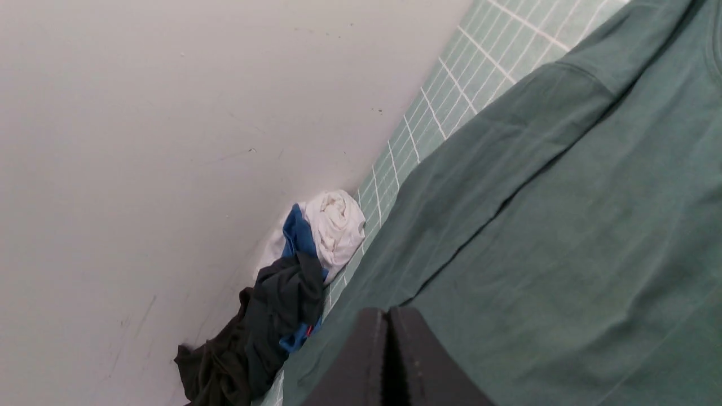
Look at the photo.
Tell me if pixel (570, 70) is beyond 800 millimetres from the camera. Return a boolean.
False
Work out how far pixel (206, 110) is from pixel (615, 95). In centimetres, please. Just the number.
58.3
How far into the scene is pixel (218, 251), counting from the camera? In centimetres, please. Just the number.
88.7
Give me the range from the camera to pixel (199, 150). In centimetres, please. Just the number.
78.9
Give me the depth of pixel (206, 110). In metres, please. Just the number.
0.756
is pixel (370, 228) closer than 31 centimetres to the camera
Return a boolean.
False
